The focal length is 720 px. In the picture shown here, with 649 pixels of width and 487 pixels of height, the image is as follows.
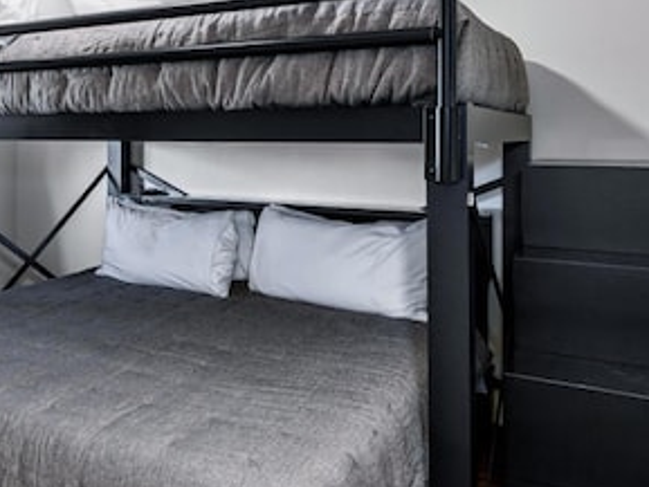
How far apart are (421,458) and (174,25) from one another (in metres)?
1.40

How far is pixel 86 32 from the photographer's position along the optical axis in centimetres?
220

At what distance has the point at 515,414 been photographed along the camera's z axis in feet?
6.71

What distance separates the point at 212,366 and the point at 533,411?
0.84m

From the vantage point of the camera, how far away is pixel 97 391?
1.78 meters

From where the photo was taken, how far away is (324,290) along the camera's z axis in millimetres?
2738

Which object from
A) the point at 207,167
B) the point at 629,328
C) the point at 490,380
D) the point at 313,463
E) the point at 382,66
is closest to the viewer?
the point at 313,463

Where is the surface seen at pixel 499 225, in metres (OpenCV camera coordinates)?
(0.69, -0.08, 3.12)

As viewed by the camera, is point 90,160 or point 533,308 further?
point 90,160

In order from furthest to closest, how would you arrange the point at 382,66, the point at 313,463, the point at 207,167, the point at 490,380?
1. the point at 207,167
2. the point at 490,380
3. the point at 382,66
4. the point at 313,463

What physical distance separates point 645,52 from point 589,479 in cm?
164

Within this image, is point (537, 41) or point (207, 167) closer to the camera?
point (537, 41)

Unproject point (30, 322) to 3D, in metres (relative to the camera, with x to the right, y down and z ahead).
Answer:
(-1.00, 0.27, 2.33)

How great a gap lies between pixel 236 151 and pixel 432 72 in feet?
6.18

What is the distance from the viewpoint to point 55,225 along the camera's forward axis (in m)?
4.00

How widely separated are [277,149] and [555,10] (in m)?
1.30

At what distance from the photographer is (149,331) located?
2.33 meters

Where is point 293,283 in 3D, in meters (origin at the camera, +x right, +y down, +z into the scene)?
(-0.13, 0.15, 2.81)

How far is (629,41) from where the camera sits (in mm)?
2873

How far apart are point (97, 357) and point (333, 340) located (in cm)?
73

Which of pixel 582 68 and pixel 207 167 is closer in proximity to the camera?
pixel 582 68

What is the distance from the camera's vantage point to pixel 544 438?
6.60ft

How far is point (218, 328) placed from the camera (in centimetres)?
241
